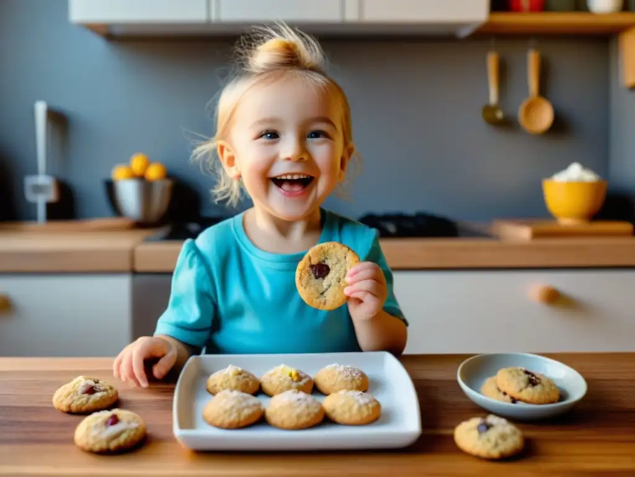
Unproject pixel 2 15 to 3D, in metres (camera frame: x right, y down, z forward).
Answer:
(-1.14, -0.81, 2.32)

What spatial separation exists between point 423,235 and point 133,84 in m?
1.21

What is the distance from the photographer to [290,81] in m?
0.96

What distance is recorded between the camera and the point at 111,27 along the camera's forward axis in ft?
6.98

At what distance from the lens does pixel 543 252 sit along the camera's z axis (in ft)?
5.95

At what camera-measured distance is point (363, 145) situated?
7.82ft

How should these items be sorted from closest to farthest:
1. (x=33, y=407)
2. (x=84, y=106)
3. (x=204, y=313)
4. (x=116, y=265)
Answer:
1. (x=33, y=407)
2. (x=204, y=313)
3. (x=116, y=265)
4. (x=84, y=106)

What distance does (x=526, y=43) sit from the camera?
2359 mm

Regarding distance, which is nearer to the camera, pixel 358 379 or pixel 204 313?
pixel 358 379

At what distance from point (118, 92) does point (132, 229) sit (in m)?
0.55

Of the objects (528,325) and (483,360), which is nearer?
(483,360)

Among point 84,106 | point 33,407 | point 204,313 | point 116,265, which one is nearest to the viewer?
point 33,407

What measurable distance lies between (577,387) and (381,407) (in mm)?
250

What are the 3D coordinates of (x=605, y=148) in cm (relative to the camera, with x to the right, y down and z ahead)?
(109, -34, 242)

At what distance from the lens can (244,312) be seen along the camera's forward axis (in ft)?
3.42

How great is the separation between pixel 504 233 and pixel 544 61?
2.51 feet

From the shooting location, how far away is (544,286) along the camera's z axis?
5.98 ft

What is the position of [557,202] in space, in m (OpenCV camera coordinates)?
(0.77, -0.11, 2.04)

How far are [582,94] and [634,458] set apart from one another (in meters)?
2.06

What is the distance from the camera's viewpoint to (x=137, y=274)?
1.78m

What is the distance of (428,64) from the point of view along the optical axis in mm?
2361

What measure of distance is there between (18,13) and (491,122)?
5.79ft
